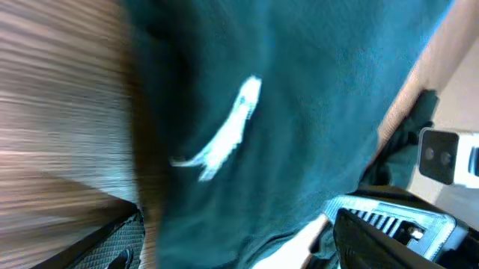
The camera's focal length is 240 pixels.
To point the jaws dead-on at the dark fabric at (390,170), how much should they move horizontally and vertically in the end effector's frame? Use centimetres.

right by 25.2 and down by 15.9

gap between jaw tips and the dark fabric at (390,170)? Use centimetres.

40.0

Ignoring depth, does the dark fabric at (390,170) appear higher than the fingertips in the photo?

yes

